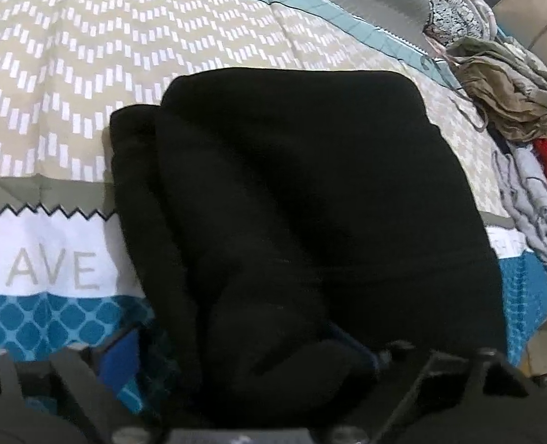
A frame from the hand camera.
How far back from the lens is the surface at (353, 200)? (in centimetres)
Answer: 15.7
Compute the depth difference, the surface at (23, 86) minus the surface at (256, 222). (in centimetres)
Answer: 2.3
In this picture, how far from the camera is the surface at (339, 207)? (in centimetres)
Answer: 15.5
